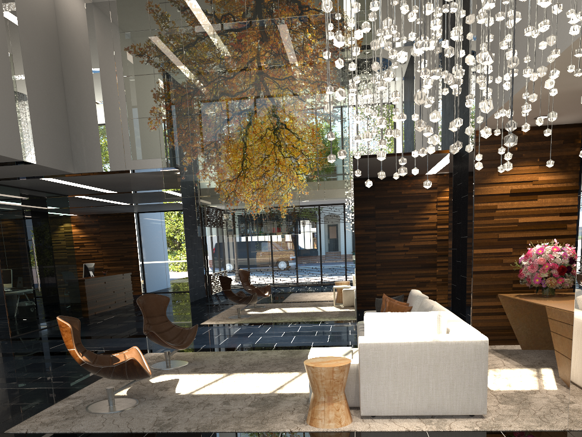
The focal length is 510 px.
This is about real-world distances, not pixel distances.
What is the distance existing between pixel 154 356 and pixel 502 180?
5221 mm

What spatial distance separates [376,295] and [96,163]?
6120 mm

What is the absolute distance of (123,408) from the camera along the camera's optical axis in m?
4.59

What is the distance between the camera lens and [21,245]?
10104mm

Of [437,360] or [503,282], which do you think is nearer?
[437,360]

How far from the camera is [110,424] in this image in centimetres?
419

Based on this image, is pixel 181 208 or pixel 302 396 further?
pixel 181 208

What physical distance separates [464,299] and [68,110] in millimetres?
6958

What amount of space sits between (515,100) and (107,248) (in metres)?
15.4

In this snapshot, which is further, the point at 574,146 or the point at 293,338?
the point at 293,338

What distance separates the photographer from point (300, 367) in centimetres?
595

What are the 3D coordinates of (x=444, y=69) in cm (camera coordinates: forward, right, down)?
(836, 229, -216)

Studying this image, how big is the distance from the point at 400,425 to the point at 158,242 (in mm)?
15392

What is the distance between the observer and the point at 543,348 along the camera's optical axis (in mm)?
6336

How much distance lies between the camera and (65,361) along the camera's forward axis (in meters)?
6.96

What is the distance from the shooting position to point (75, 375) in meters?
6.11

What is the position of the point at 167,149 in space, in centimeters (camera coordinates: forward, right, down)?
(783, -178, -95)

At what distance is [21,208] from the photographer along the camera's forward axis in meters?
10.3

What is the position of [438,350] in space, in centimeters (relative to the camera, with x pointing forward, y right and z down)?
(398, 118, 104)

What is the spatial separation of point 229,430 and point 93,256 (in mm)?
15558

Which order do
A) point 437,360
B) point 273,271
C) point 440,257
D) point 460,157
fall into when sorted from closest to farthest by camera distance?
point 437,360
point 460,157
point 273,271
point 440,257

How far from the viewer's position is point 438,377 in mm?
3968

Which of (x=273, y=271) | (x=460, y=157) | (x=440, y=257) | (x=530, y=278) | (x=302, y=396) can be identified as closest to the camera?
(x=302, y=396)
